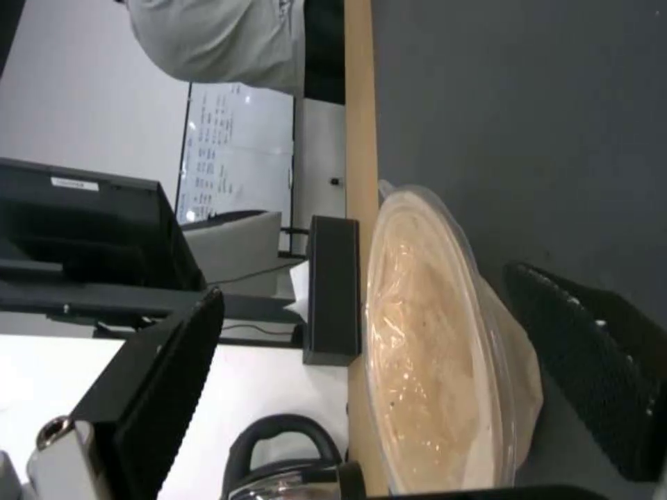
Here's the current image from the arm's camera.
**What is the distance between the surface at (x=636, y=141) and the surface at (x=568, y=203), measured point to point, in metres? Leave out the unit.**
0.038

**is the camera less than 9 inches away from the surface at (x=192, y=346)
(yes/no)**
Yes.

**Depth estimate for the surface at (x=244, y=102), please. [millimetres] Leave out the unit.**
2915

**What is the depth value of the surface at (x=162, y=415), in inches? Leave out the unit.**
3.2

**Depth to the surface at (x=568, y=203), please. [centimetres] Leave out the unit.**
18.1

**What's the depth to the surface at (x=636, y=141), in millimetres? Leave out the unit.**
147

